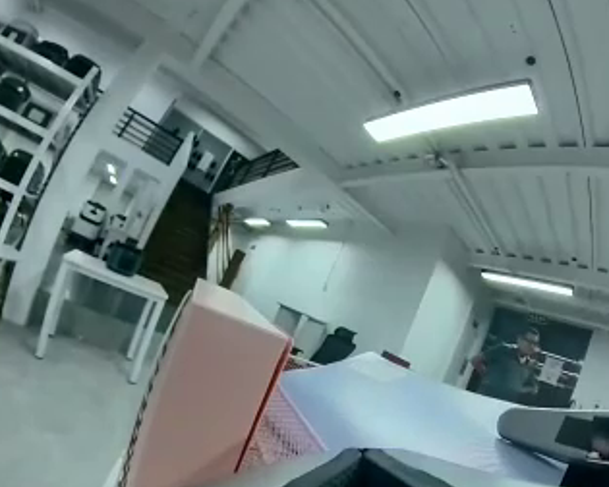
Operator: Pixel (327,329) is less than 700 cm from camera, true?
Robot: Yes.
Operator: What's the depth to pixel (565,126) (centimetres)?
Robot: 151.7 cm.
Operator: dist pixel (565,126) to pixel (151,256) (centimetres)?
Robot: 589.0 cm.
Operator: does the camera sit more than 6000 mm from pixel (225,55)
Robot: No.
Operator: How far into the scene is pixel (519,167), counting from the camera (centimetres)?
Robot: 186.8 cm.
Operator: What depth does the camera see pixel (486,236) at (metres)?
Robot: 3.344 m.
